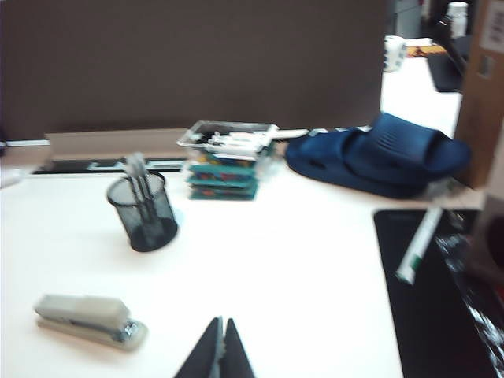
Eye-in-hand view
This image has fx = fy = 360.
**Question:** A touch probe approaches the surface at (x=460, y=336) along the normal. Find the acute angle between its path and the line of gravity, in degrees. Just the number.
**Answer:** 1

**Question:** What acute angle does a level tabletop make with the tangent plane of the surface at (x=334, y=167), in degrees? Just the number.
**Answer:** 80

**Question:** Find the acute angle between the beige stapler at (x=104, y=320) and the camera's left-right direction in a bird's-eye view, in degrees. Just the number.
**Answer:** 18

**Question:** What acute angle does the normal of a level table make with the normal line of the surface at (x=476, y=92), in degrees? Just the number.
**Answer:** 90

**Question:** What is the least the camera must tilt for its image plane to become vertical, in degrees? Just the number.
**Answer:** 35

